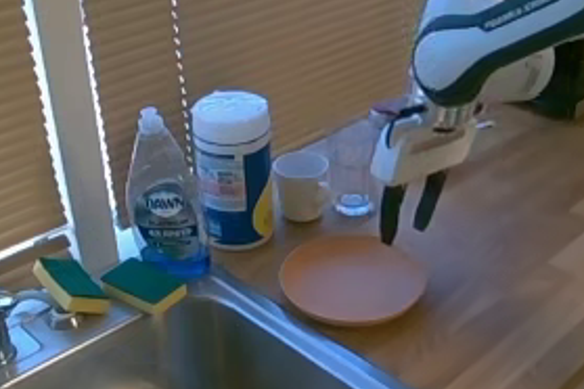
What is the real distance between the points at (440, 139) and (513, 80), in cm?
17.8
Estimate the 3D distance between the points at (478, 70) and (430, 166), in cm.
23.5
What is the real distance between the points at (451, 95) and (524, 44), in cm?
10.0
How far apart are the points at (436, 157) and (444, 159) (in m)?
0.026
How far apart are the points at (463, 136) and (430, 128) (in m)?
0.106
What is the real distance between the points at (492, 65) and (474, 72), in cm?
2.2
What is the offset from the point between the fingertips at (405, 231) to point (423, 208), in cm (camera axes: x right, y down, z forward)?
2.9, -3.1, 2.0
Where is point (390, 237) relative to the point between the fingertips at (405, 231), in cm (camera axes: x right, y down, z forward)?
-2.5, 0.6, -4.3
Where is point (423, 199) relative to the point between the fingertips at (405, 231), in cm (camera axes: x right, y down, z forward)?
2.8, -4.3, 1.7
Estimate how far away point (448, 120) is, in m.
1.047
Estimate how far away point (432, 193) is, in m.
1.159
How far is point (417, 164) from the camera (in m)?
1.067
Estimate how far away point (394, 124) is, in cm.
101.3
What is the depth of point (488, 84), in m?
0.908
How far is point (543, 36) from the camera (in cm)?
82.9
